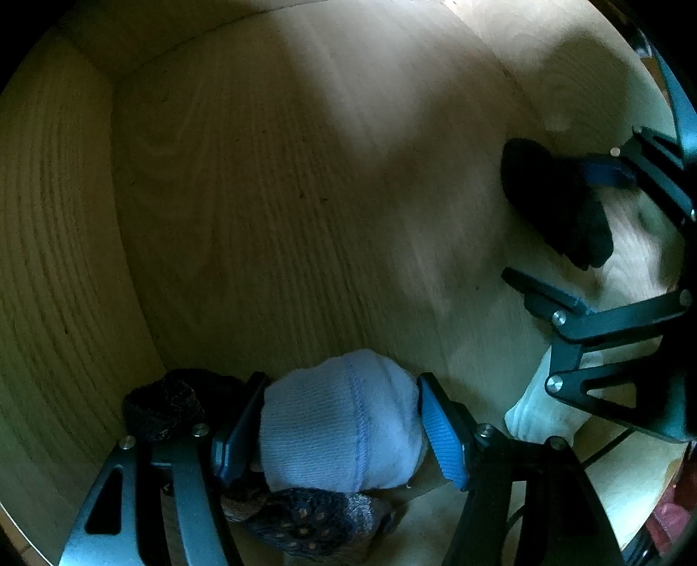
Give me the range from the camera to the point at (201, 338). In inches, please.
4.8 in.
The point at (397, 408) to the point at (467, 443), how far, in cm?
3.2 cm.
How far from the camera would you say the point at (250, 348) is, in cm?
12.3 cm.
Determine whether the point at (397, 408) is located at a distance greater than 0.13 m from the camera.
No.
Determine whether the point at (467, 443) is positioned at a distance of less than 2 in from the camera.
No.
